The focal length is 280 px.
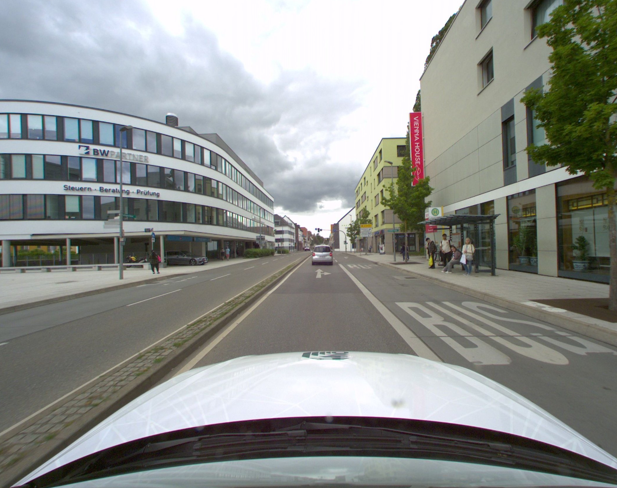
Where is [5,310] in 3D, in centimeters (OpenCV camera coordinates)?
(-848, 185, 840)

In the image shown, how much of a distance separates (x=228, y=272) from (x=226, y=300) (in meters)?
11.3

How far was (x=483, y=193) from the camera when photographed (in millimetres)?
14504

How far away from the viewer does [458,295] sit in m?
8.23

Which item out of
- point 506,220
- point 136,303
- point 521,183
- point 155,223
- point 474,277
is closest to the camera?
point 136,303

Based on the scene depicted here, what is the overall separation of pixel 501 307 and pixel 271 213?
235 feet

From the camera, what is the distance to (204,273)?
63.2 ft

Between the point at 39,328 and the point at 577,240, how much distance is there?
50.7ft

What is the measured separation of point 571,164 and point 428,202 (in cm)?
1311

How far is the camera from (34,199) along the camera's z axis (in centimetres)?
2736

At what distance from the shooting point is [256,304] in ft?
24.6

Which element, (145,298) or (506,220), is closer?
(145,298)

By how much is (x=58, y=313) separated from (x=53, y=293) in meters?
4.53

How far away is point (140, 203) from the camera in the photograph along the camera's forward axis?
1374 inches

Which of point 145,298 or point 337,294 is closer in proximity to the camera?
point 337,294

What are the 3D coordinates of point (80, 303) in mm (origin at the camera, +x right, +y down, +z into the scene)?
(-7273, 1880, 9451)

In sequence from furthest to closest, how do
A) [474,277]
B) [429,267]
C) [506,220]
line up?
[429,267] → [506,220] → [474,277]

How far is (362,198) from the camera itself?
204ft

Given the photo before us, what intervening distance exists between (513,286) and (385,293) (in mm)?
3859

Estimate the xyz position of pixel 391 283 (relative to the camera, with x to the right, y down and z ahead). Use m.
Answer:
(3.25, 1.53, 10.89)

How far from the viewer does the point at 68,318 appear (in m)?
7.06

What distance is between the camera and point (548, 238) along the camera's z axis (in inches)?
405

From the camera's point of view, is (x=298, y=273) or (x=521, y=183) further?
(x=298, y=273)
